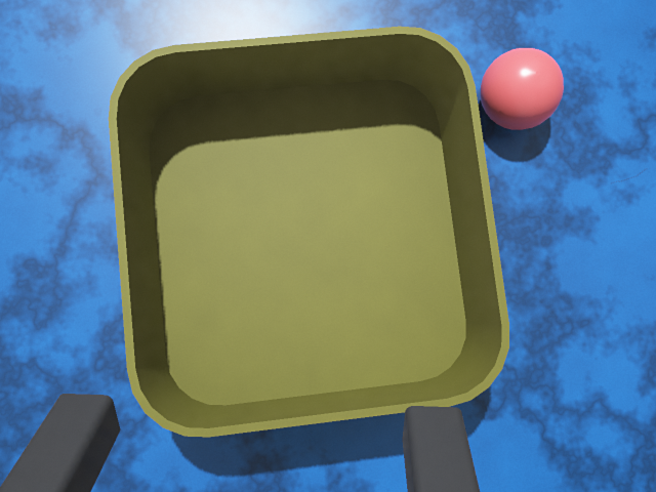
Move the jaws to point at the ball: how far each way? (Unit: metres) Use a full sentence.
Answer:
Getting the TCP in line with the ball takes 0.101 m to the right and 0.042 m up.
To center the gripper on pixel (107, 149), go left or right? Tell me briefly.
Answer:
To grasp pixel (107, 149), the jaws have to slide left.
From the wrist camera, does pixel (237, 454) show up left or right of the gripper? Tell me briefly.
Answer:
To grasp pixel (237, 454), the jaws have to slide left.
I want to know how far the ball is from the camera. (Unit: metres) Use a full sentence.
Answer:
The estimated depth of the ball from the camera is 0.258 m.
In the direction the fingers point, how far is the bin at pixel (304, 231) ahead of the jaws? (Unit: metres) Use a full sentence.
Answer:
To be level with the bin, the gripper must still advance 0.153 m.
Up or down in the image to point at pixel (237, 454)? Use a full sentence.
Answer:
Pointing the TCP at pixel (237, 454) means moving it in the image down.
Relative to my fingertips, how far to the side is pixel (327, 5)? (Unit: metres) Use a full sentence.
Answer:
Measured sideways from the fingers, the position of pixel (327, 5) is 0.007 m to the right.
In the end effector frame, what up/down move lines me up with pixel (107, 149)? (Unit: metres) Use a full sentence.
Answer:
For the arm to point straight at pixel (107, 149), its up/down shift in the gripper's own frame is 0.009 m up.
